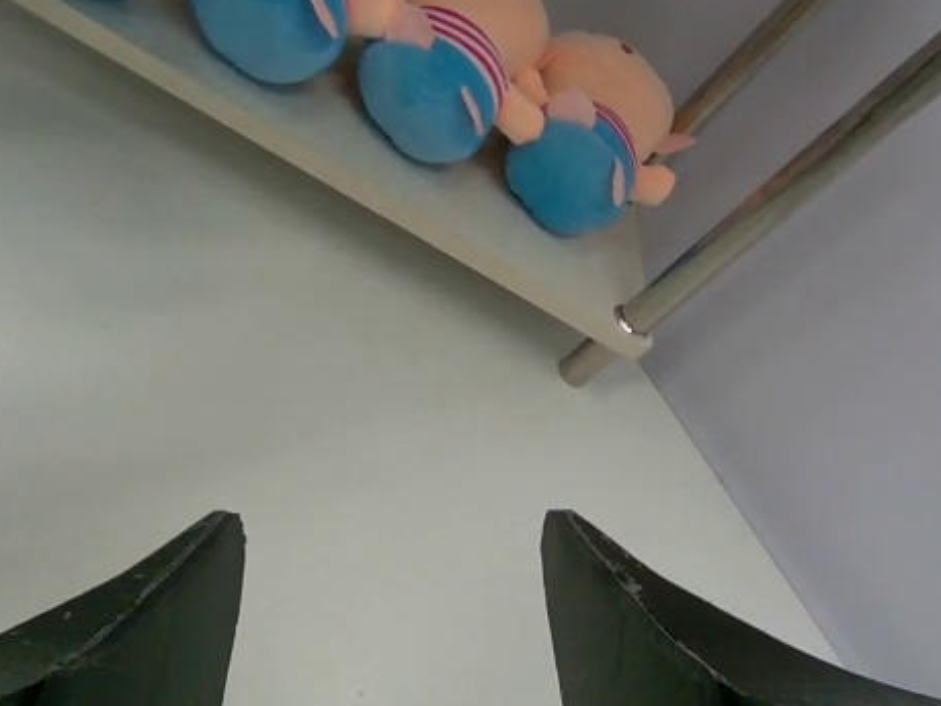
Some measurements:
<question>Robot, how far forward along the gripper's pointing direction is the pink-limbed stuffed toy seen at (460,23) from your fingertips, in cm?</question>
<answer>41.7 cm</answer>
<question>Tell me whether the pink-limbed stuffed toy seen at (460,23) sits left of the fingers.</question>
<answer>No</answer>
